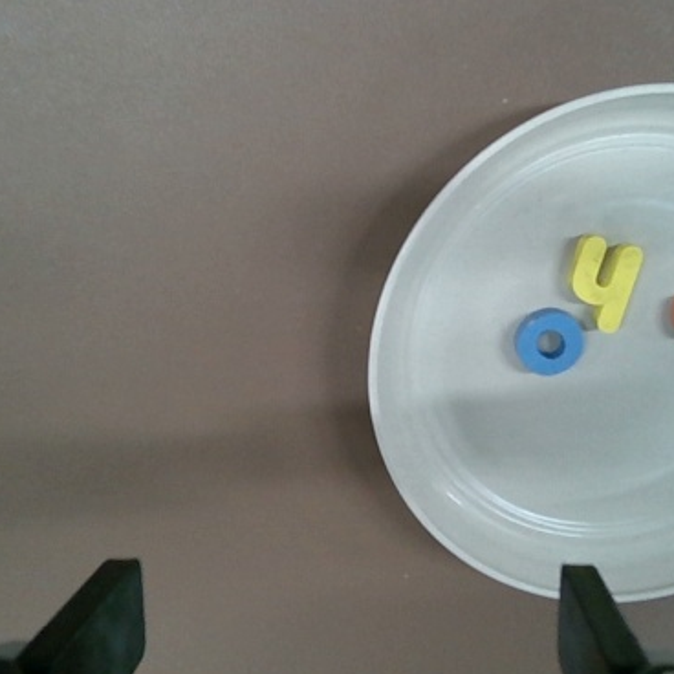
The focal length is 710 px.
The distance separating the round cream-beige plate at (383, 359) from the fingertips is 99 millimeters.
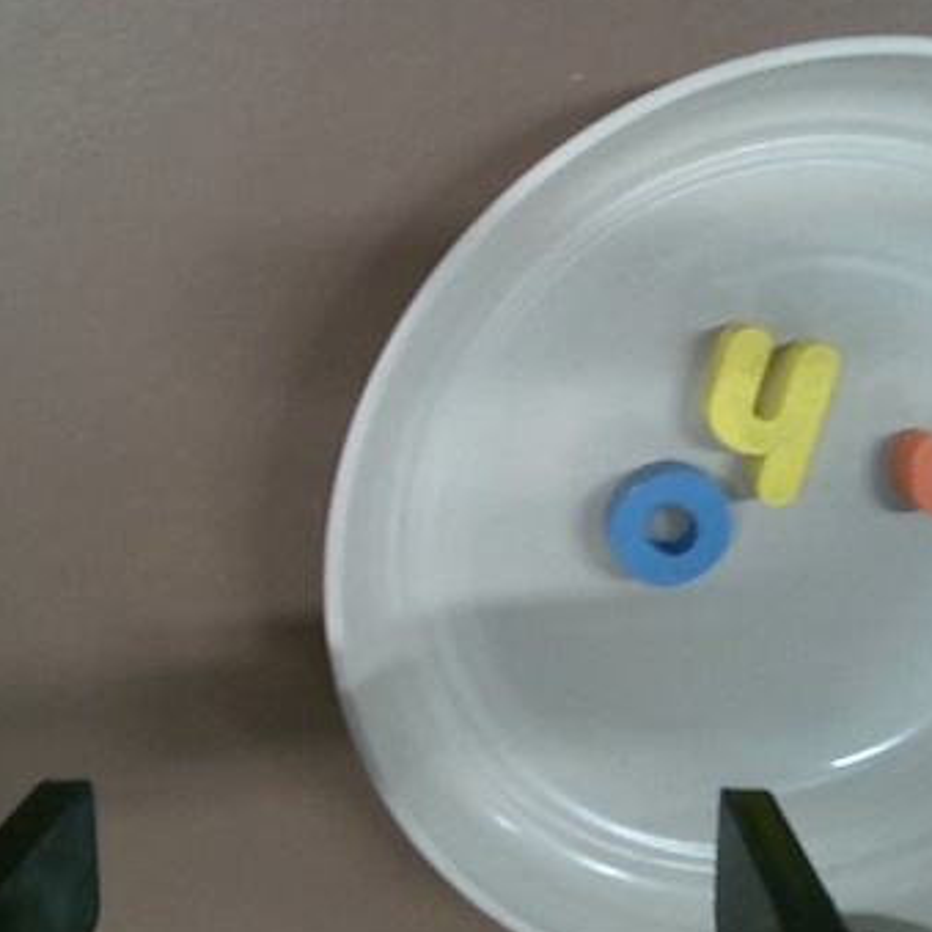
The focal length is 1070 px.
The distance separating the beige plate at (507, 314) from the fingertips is 90 millimeters.
